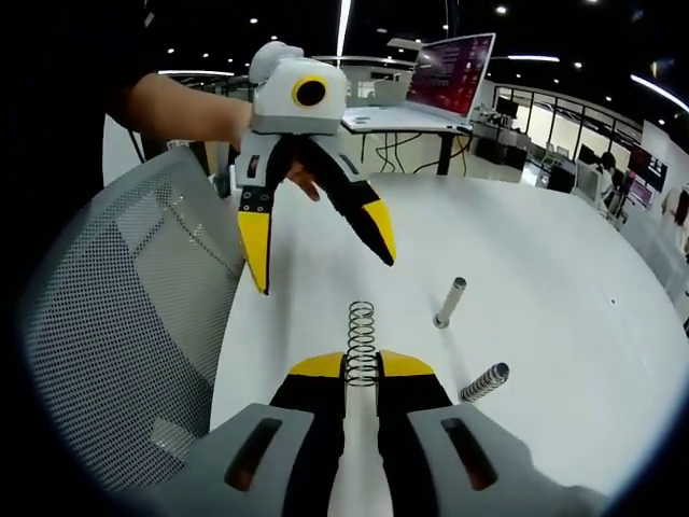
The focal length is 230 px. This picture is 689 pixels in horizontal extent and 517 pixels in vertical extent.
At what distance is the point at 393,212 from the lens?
1.253ft

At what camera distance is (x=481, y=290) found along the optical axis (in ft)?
0.79

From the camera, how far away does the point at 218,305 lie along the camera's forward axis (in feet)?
0.71

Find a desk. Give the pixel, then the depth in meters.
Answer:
[404,121], 0.389 meters

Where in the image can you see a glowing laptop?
[451,59]

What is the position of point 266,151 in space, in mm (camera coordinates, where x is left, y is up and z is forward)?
(68, 80, 156)

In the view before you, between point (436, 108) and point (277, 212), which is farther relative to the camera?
point (436, 108)

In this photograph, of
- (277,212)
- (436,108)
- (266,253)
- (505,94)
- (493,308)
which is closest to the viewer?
(266,253)

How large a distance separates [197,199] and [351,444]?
0.973ft

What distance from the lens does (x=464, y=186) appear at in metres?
0.51

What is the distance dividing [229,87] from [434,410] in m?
6.37

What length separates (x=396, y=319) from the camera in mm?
214

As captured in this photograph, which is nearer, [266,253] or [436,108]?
[266,253]

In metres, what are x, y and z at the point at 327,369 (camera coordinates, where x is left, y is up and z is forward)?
(0.011, -0.050, 0.090)

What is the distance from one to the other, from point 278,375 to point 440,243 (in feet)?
0.87

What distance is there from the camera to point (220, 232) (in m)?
0.26

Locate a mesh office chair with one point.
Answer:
[120,312]

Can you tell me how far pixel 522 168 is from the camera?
12.396 feet

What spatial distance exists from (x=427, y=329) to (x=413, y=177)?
0.42 meters

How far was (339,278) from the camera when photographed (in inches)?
10.13
